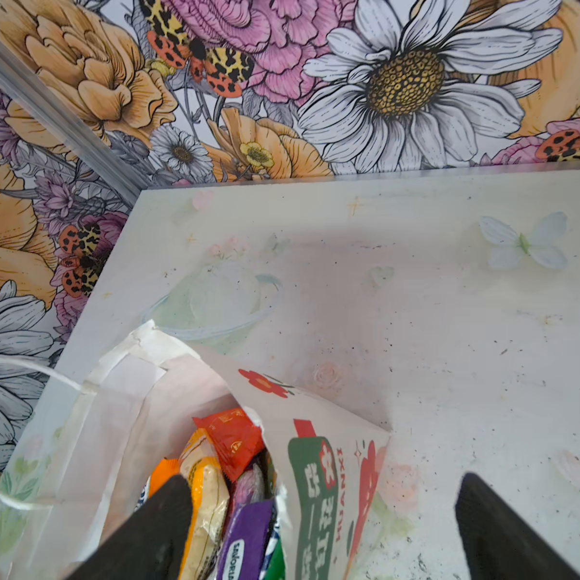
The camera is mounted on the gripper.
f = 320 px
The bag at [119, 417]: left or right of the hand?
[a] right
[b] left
b
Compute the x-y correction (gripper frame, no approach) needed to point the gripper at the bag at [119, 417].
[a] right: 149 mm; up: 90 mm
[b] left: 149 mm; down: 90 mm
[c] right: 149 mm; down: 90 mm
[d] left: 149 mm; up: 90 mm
b
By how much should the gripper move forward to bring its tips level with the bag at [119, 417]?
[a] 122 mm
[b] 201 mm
a
